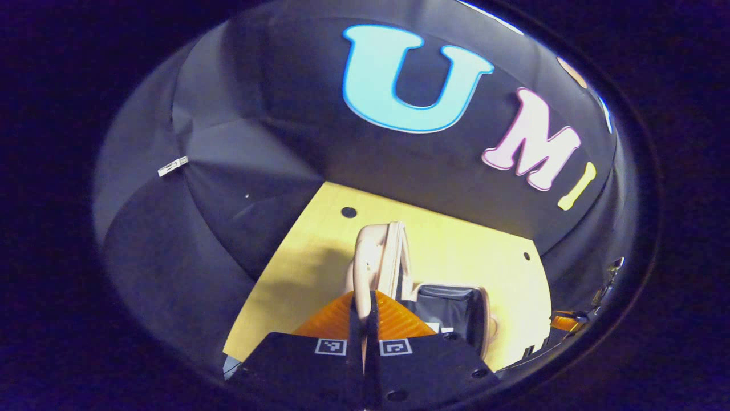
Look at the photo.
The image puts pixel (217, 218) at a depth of 20.1 inches.
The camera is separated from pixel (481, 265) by 20.0 inches.
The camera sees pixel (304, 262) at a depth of 16.9 inches.
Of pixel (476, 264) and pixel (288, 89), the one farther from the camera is pixel (476, 264).
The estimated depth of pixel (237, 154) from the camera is 19.4 inches.
